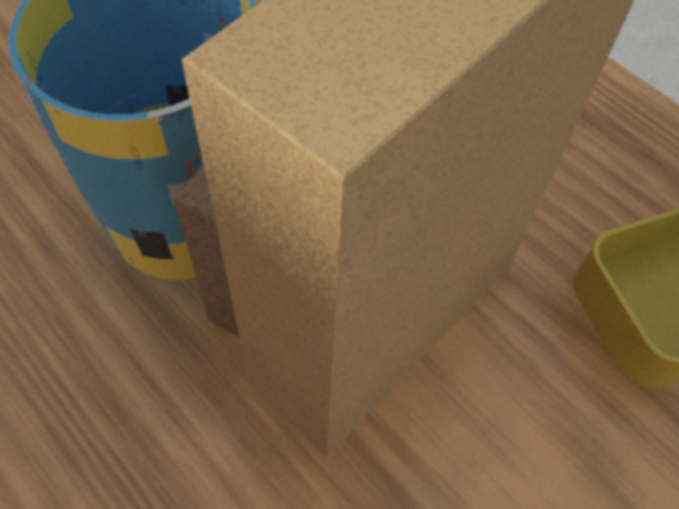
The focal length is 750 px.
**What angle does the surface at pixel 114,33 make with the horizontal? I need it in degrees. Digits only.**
88

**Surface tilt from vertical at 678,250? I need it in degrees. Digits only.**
90

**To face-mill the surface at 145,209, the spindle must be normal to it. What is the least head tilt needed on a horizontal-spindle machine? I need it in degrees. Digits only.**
3

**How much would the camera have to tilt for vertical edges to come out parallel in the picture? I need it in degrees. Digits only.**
59

